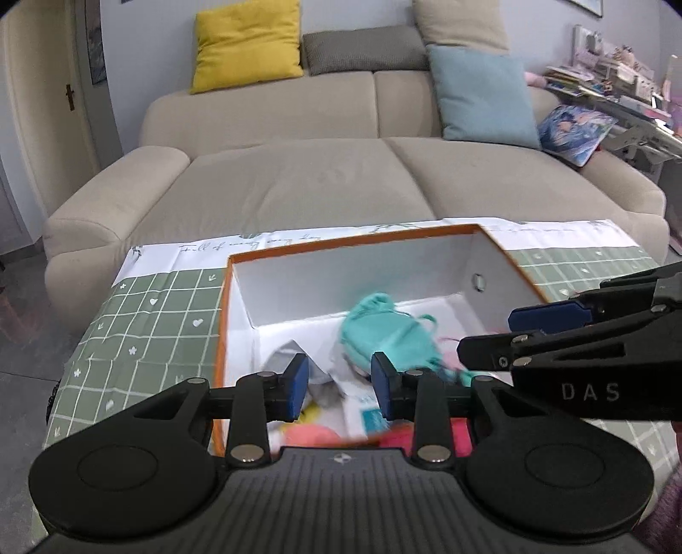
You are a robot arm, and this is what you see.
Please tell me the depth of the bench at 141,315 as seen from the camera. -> 0.408 meters.
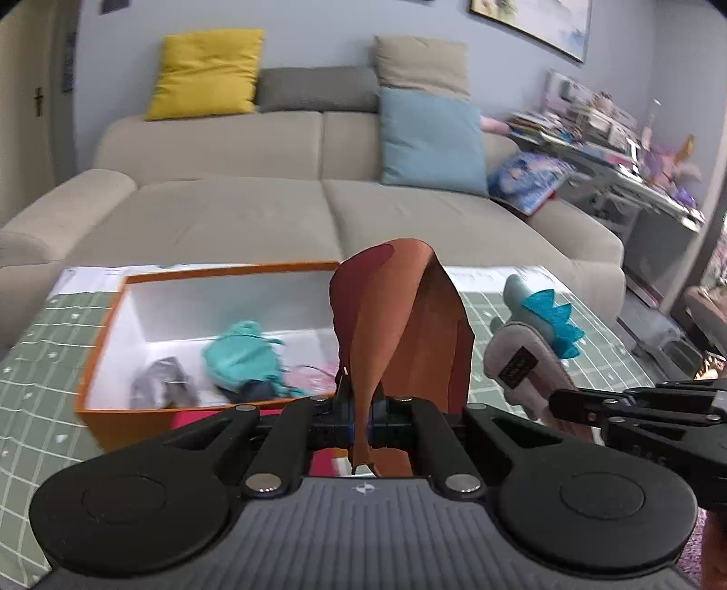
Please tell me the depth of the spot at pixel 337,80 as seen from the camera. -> 1.107 meters.
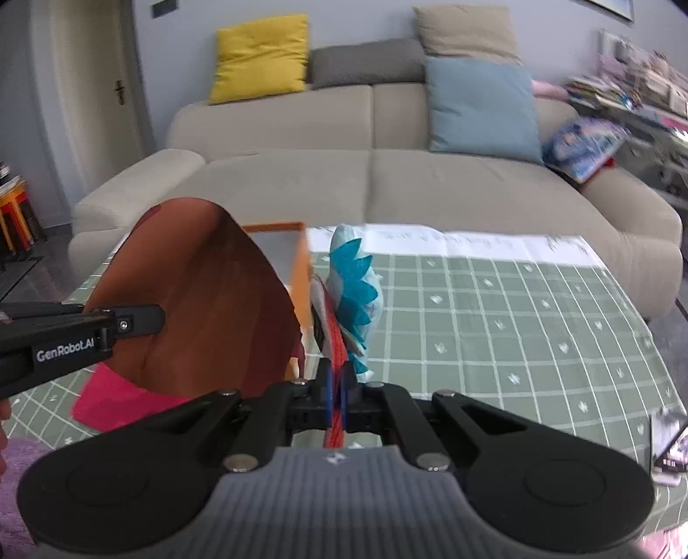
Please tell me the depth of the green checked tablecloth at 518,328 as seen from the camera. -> 0.412 meters.
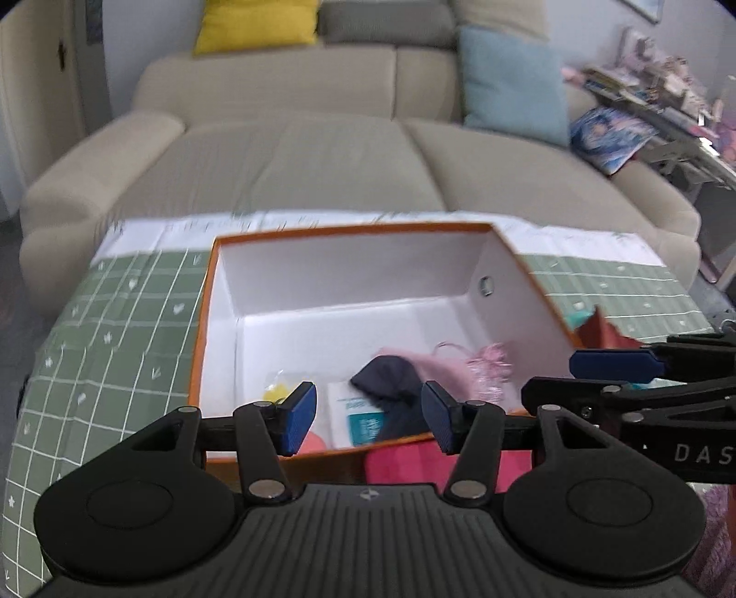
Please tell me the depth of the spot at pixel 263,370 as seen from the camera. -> 0.330 meters.
